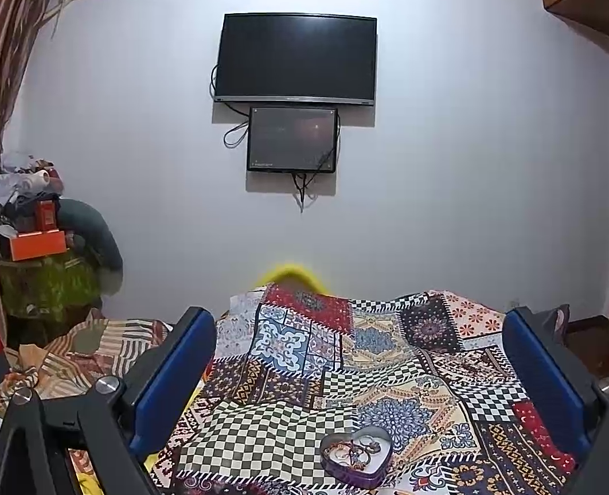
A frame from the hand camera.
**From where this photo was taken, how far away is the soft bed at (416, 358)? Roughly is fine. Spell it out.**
seventy centimetres

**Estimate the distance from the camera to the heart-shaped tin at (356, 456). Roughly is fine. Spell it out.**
forty-two centimetres

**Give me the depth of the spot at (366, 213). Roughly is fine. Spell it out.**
one hundred sixty-two centimetres

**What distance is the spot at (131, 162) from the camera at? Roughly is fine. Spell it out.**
one hundred fifty-eight centimetres

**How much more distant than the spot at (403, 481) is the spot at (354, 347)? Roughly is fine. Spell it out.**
forty-nine centimetres

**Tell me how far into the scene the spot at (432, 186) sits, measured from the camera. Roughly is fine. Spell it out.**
one hundred fifty-nine centimetres

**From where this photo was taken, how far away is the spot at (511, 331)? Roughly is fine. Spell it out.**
twelve centimetres

